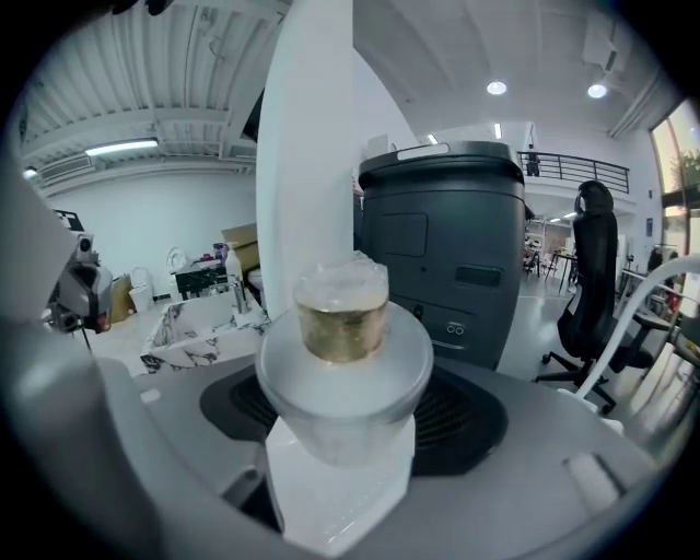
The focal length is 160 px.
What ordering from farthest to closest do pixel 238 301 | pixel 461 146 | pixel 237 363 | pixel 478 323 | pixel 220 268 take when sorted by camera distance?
pixel 220 268 > pixel 238 301 > pixel 237 363 > pixel 478 323 > pixel 461 146

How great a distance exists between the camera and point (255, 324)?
51.1cm

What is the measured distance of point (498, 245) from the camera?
32.8 centimetres

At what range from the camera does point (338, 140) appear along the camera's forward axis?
0.414m

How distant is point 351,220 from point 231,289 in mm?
608

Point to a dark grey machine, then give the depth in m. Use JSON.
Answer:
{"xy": [443, 241], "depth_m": 0.405}

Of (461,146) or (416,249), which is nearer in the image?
(461,146)

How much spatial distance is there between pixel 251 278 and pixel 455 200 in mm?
1568

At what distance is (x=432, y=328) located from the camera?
46.1 cm

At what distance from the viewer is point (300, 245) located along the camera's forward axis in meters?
0.409

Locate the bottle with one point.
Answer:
(343, 361)

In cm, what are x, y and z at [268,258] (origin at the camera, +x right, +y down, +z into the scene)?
(-24.0, -4.7, 44.8)

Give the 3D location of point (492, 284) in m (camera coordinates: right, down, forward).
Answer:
(0.365, 0.026, 0.350)

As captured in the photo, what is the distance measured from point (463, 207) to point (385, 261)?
278 millimetres

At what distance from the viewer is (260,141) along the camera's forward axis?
0.395 metres

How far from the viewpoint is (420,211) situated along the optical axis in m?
0.428

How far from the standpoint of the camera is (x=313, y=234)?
428 millimetres

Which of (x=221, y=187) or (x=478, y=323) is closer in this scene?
(x=478, y=323)

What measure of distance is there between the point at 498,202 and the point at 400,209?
265 mm
